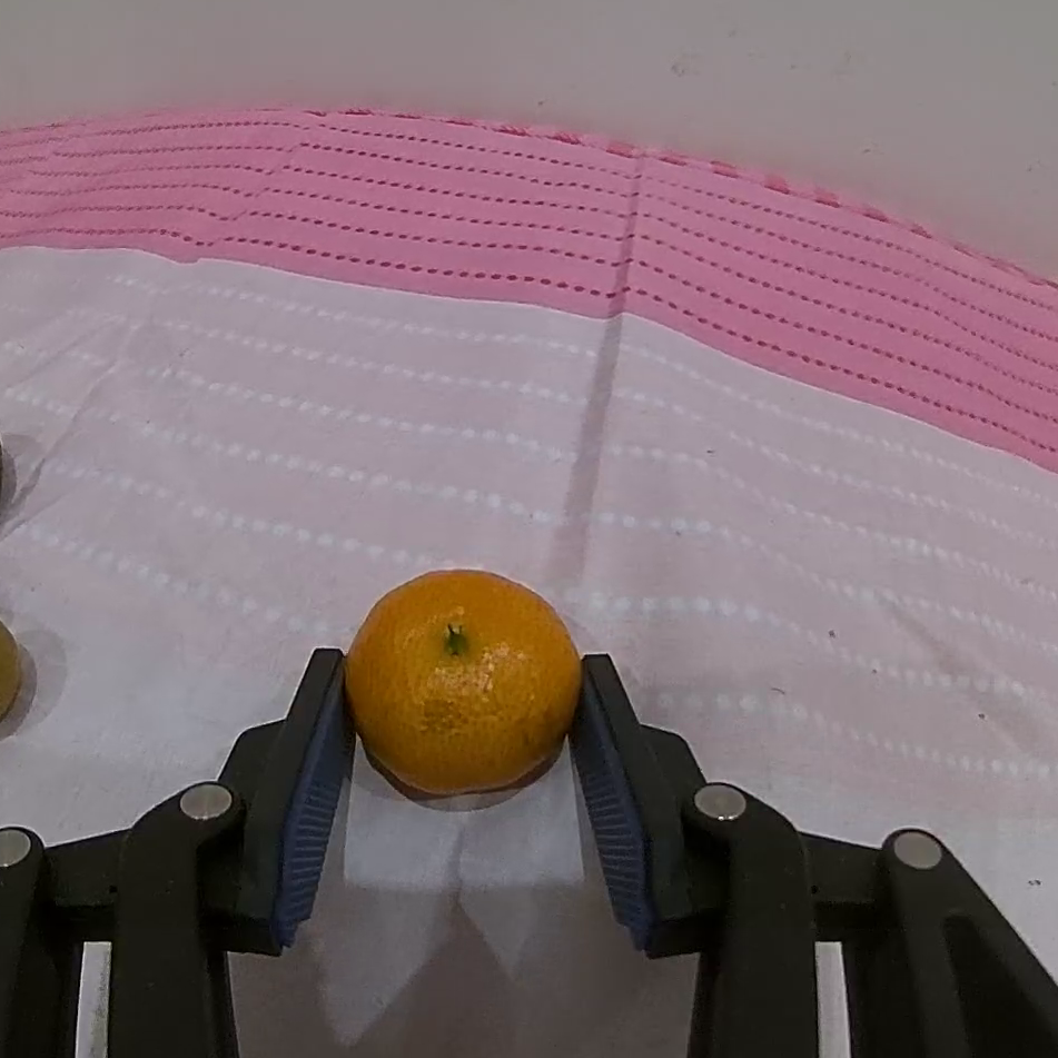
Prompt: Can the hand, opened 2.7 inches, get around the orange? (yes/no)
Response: Yes

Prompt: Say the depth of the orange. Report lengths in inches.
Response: 3.9 inches

